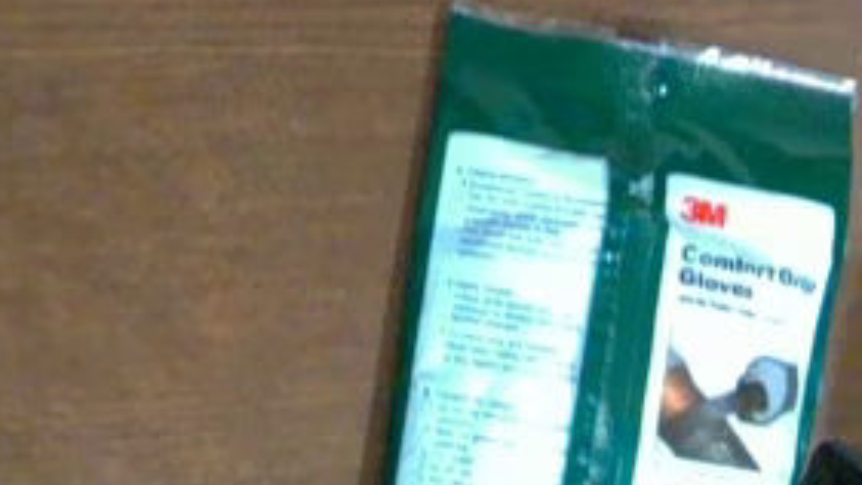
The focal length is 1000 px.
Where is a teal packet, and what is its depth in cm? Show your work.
Pixel: (636, 179)
Endpoints: (402, 353), (815, 412)
Apparent span = √((815 - 402)² + (412 - 353)²) = 417 px
True span ≈ 13.2 cm
Distance from the camera = focal length · true span / apparent span = 1000 · 13.2 / 417 = 31.7 cm
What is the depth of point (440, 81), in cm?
32.6
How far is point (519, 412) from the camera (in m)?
0.30
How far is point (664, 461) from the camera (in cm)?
29.9
